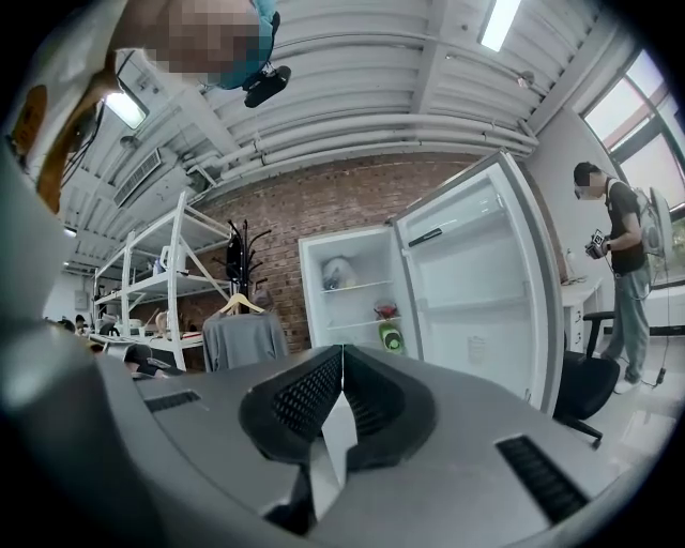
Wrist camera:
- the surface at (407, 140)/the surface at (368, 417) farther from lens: the surface at (407, 140)
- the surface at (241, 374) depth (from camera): 64mm
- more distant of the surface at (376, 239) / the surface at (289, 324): the surface at (289, 324)
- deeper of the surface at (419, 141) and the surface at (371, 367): the surface at (419, 141)
